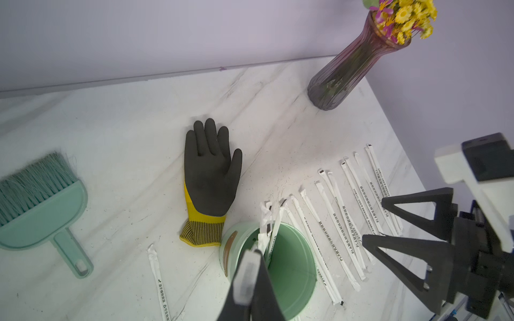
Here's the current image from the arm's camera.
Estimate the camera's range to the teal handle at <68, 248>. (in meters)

Around 0.281 m.

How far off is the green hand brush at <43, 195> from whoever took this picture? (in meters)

Around 0.288 m.

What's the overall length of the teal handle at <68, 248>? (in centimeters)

Around 7.8 cm.

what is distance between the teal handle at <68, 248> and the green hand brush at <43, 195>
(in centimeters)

Around 8.9 cm.

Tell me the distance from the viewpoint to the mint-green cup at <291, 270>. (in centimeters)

Around 28.0 cm.

